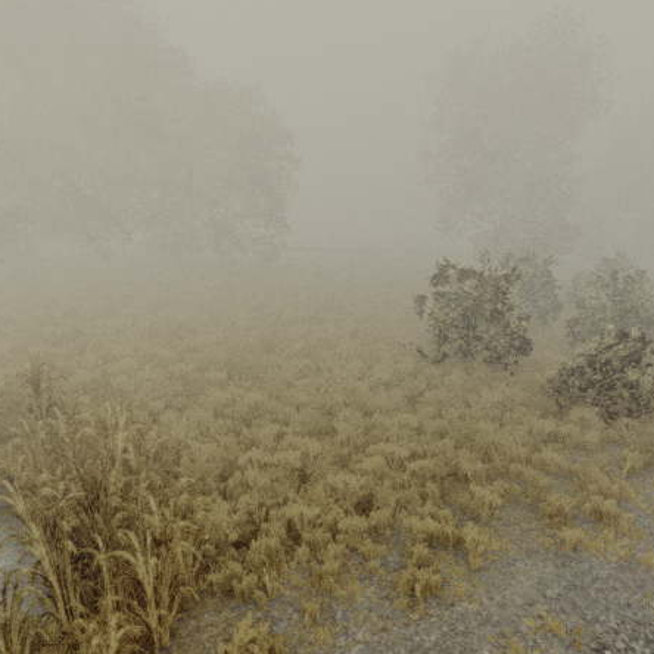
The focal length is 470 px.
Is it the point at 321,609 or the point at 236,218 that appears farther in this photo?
the point at 236,218

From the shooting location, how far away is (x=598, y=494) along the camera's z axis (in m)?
7.98

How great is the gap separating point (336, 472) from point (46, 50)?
30.5 meters

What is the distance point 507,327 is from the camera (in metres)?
13.3

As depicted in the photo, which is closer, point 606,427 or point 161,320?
point 606,427

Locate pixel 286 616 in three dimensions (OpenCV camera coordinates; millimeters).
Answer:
(-478, 3464, 5396)

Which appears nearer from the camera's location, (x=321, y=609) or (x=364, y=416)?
(x=321, y=609)

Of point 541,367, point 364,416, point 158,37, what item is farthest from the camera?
point 158,37

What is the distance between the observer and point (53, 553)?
5089 millimetres

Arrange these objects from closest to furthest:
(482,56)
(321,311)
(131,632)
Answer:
1. (131,632)
2. (321,311)
3. (482,56)

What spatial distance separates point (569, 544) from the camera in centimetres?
662

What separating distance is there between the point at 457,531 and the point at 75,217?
27611mm

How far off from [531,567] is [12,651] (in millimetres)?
6233

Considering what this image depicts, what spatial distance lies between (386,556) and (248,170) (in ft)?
91.0

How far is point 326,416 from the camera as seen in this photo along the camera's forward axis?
11519mm

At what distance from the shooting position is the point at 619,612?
5.62 metres

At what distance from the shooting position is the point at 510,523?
7.32 meters

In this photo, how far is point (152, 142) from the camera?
27069 mm

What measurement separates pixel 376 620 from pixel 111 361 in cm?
1109

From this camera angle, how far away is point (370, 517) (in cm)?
713

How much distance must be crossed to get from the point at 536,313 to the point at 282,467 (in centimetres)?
1720

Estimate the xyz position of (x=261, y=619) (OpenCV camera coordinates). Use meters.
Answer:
(-0.77, 3.46, 5.35)
